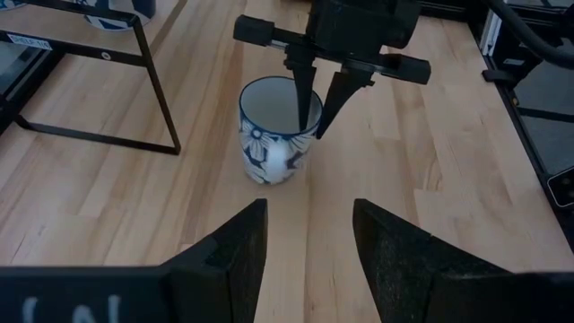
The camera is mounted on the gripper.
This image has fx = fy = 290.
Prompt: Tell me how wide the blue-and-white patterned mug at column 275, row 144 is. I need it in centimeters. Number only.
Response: 7.5

